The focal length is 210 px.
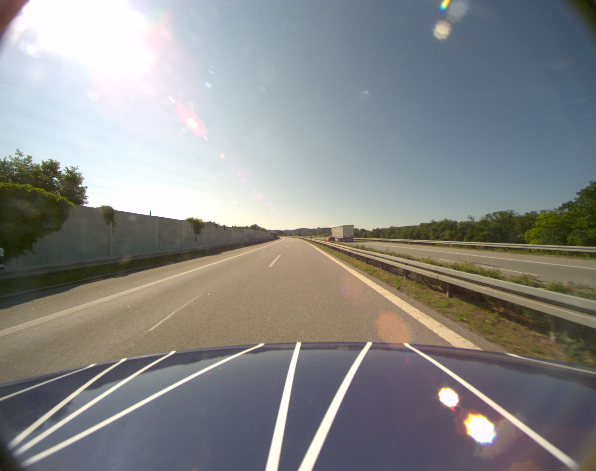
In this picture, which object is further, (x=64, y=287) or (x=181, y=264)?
(x=181, y=264)

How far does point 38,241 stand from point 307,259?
12.7 meters

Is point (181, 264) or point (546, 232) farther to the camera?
point (546, 232)

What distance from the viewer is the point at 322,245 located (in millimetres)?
29426

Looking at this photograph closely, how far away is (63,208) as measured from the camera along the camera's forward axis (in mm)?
9226

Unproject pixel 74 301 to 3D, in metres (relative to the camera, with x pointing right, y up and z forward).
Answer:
(-6.35, -1.81, 5.92)

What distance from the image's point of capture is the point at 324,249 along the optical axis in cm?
2294

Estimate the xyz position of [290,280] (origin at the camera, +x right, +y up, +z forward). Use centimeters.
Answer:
(-31, -159, 782)

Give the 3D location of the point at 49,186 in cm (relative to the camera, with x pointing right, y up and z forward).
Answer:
(-1626, 334, 1365)

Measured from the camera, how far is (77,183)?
14.6 m

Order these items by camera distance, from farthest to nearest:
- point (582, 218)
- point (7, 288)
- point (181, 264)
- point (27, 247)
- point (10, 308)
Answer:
point (582, 218), point (181, 264), point (27, 247), point (7, 288), point (10, 308)

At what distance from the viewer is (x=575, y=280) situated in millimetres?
7903

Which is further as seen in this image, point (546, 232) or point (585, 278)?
point (546, 232)

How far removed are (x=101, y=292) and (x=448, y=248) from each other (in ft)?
92.2

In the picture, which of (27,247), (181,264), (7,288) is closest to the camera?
(7,288)

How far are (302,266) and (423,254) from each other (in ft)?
42.4

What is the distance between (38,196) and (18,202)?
780mm

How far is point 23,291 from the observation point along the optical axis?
652cm

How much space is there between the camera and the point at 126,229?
13.1 meters

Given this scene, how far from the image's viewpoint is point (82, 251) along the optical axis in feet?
34.3

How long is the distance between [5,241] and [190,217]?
14.2m

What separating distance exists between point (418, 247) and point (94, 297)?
94.4 ft

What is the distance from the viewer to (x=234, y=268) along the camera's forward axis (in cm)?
1149
